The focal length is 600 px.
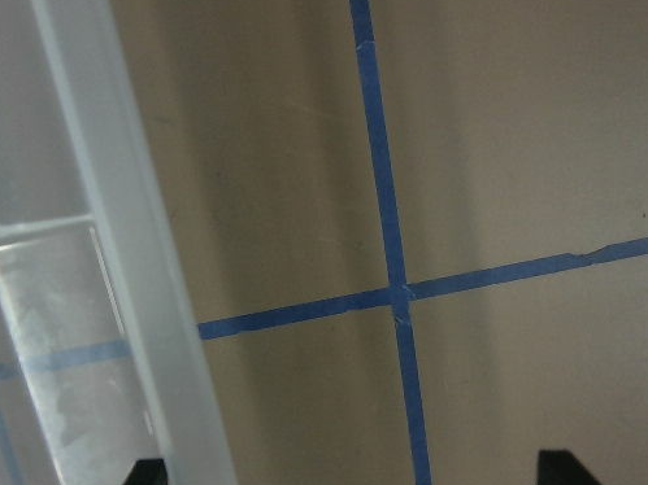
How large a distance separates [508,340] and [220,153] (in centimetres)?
19.8

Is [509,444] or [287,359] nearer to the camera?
[287,359]

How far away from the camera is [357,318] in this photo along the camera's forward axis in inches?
13.41

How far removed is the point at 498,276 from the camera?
34.9 centimetres

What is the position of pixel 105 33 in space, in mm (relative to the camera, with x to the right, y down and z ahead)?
(-106, -102, 292)

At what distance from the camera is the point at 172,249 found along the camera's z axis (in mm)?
317

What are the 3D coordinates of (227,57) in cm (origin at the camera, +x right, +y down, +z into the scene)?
(-4.8, -9.3, 30.4)

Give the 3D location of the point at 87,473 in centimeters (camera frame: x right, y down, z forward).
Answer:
(-13.2, 13.0, 33.2)

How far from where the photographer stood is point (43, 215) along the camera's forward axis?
11.95 inches

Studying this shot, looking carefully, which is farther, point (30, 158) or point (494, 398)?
point (494, 398)

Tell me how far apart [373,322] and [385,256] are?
0.039 m

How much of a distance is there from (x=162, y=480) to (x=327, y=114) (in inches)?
8.70

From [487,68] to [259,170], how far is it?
13.3 cm

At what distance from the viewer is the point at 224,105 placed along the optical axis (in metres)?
0.308

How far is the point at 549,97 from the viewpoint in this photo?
1.096 feet

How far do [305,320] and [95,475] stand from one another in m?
0.147

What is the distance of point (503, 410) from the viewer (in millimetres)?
366

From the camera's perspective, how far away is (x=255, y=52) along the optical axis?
305mm

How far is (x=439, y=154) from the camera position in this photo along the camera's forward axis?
1.084 feet

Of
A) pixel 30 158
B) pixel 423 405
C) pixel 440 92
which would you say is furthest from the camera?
pixel 423 405

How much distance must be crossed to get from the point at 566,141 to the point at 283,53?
0.536 ft

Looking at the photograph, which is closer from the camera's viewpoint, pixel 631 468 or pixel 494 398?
pixel 494 398

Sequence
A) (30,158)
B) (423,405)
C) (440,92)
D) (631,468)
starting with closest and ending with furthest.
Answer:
(30,158) < (440,92) < (423,405) < (631,468)
